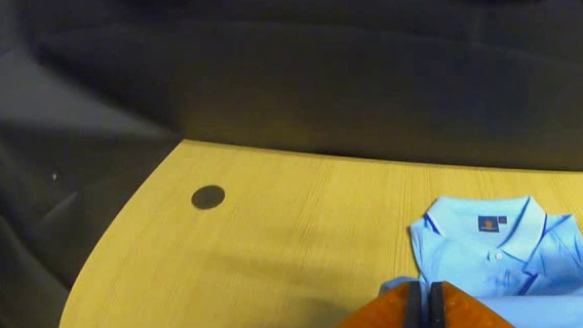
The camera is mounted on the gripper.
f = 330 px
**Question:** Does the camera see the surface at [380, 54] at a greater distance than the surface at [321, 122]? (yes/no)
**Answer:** no

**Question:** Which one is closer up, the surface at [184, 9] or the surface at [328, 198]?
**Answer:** the surface at [184, 9]

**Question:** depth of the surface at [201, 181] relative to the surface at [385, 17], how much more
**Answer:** roughly 22.9cm

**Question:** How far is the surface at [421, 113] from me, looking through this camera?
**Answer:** roughly 38.1cm

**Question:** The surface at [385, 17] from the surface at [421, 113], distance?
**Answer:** roughly 15.3cm

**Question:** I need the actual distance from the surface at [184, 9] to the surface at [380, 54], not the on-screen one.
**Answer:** roughly 23.7cm

